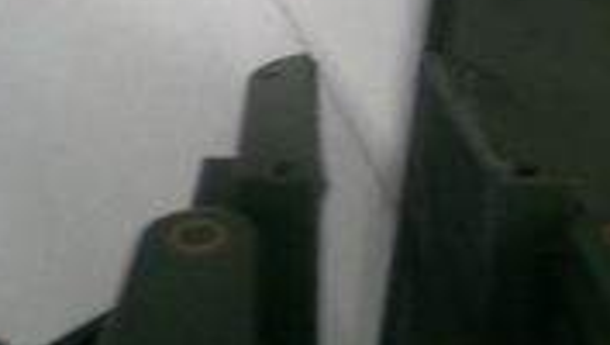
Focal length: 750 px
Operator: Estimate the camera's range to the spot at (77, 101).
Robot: The camera is 14.1 centimetres from the spot at (77, 101).
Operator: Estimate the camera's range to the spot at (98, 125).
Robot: The camera is 14.0 centimetres from the spot at (98, 125).
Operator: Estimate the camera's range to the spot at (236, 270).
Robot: The camera is 6.8 centimetres from the spot at (236, 270).
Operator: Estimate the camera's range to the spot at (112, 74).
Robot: The camera is 14.1 centimetres from the spot at (112, 74).
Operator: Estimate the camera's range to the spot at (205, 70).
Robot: The camera is 14.1 centimetres from the spot at (205, 70).
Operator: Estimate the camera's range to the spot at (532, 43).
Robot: The camera is 13.1 centimetres from the spot at (532, 43).
